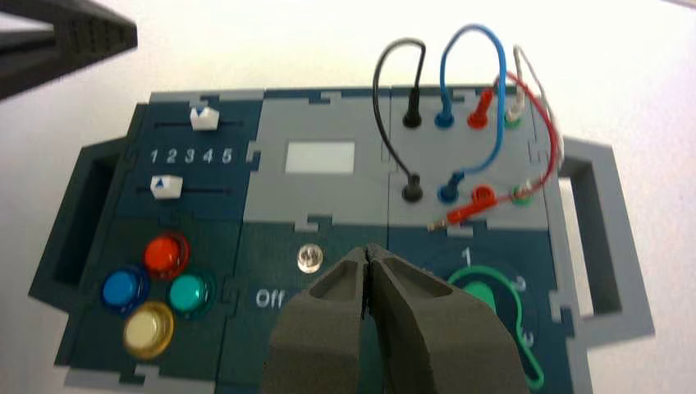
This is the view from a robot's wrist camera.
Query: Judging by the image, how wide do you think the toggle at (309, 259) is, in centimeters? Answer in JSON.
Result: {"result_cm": 1.7}
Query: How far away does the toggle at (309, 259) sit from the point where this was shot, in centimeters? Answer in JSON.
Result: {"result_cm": 22.2}
